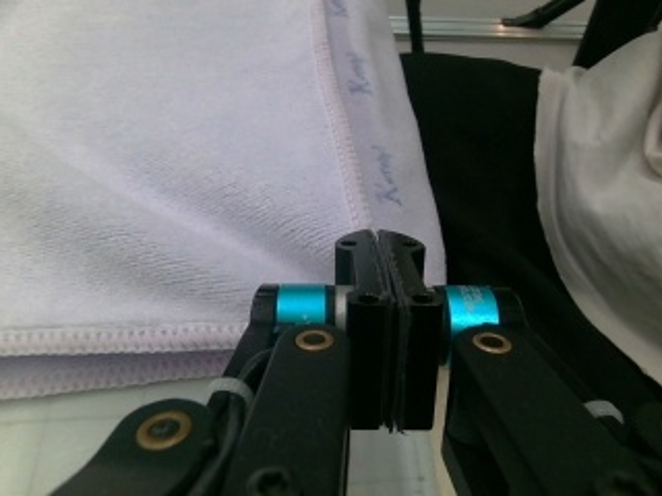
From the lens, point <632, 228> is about 0.261 m away.
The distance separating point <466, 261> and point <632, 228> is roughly 0.097 m.
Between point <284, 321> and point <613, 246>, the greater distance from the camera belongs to point <613, 246>.
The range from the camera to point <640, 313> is 0.260 m.
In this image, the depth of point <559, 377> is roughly 0.070 m.
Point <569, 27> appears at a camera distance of 1.326 m.
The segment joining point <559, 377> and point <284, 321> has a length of 0.048 m.
